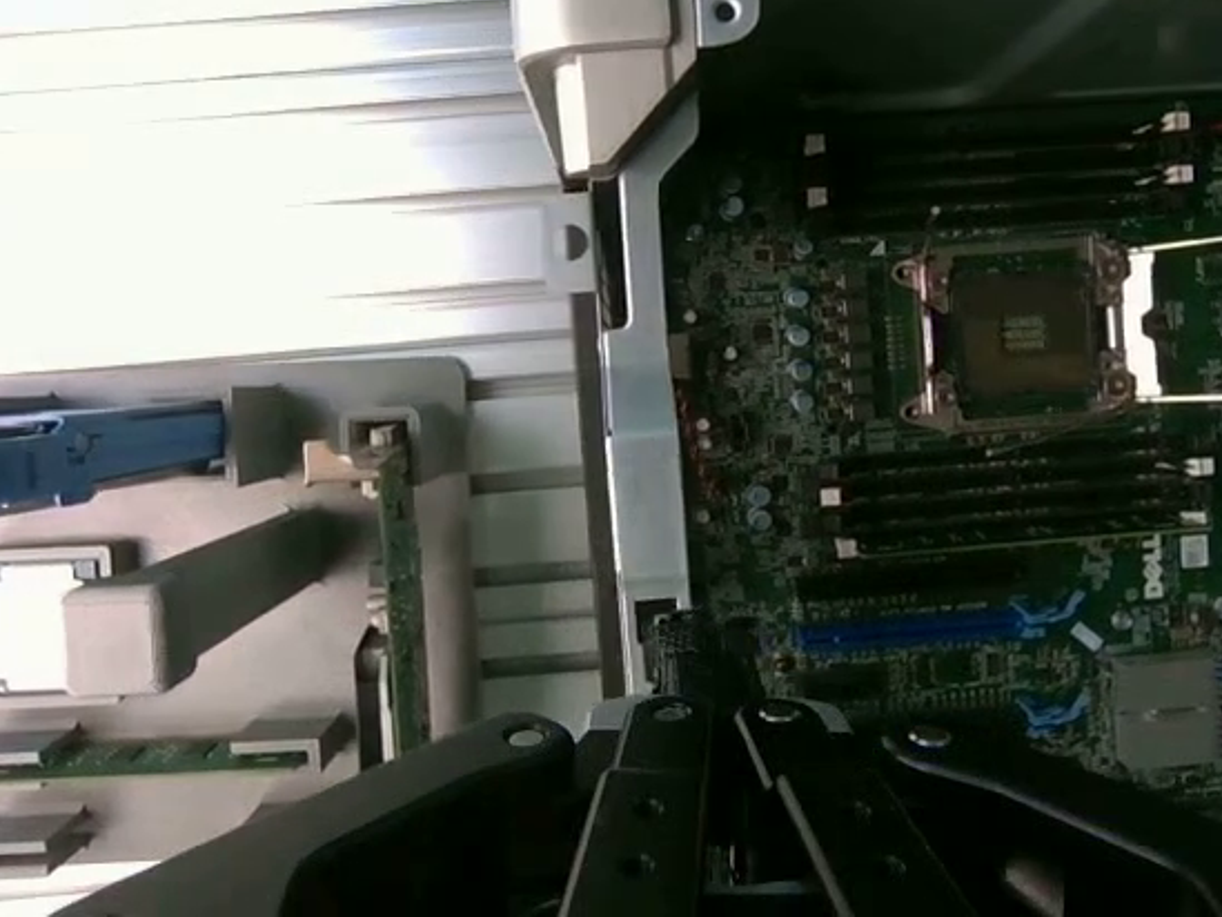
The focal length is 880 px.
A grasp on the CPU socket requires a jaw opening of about 83 mm.
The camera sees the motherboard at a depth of 353 mm.
